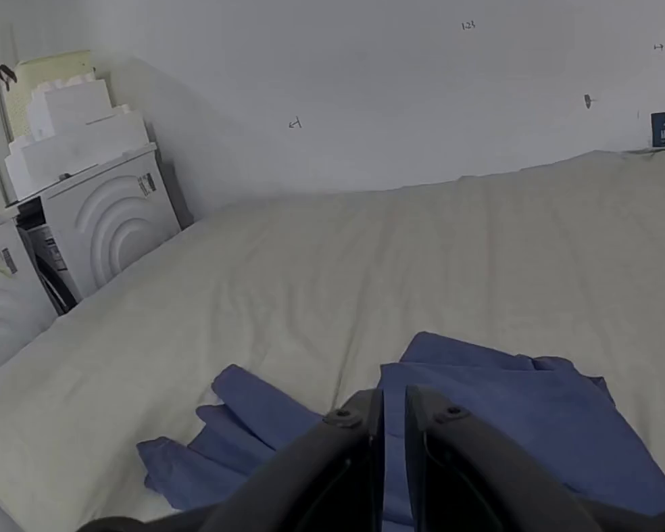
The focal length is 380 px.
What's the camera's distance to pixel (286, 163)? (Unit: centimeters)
138.1 cm
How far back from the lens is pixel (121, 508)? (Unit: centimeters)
37.3 cm
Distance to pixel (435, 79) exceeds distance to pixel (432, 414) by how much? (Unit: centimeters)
97.3 cm
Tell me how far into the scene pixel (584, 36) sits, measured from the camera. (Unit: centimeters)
82.7 cm
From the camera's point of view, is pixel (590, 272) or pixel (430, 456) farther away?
pixel (590, 272)
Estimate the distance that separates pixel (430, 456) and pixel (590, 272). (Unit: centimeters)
56.5 cm
